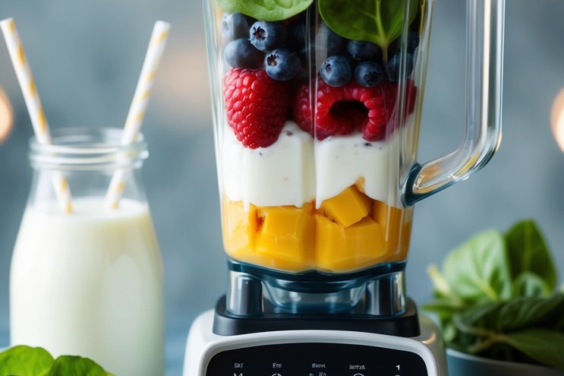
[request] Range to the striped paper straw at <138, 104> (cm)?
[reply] 110.0 centimeters.
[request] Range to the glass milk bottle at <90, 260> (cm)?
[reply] 109.6 centimeters.
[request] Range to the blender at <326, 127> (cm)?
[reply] 95.1 centimeters.
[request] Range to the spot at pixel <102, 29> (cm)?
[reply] 135.4 centimeters.
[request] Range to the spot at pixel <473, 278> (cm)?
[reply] 125.3 centimeters.
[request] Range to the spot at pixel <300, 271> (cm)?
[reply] 97.9 centimeters.
